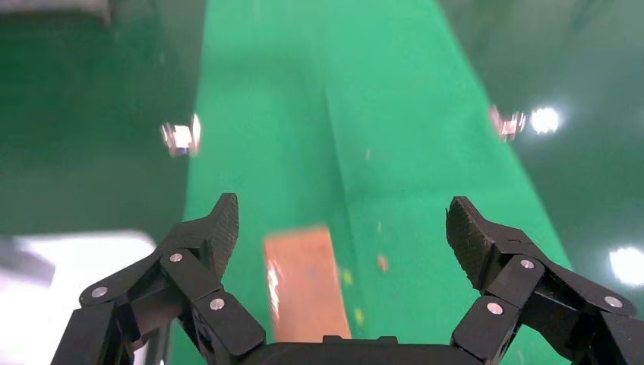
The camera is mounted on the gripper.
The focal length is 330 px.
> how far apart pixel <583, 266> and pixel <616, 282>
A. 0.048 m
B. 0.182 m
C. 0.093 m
A. 0.048 m
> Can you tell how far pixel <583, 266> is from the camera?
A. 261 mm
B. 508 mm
B. 508 mm
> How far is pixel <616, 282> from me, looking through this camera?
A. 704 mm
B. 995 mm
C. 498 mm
C. 498 mm
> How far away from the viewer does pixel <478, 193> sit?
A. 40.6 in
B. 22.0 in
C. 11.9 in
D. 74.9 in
B. 22.0 in
